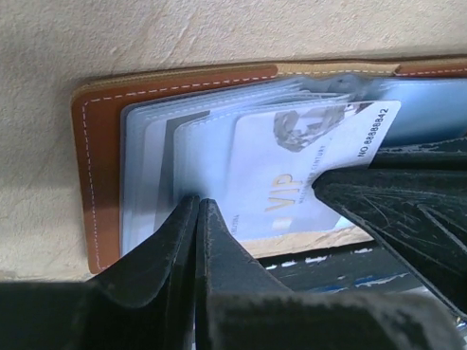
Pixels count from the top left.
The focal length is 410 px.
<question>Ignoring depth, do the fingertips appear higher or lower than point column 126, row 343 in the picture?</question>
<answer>In the picture, the fingertips appear higher than point column 126, row 343.</answer>
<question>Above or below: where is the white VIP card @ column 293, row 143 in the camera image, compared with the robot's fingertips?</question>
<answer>In the camera image, the white VIP card @ column 293, row 143 is above the robot's fingertips.</answer>
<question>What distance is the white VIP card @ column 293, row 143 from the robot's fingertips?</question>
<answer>4.1 centimetres away.</answer>
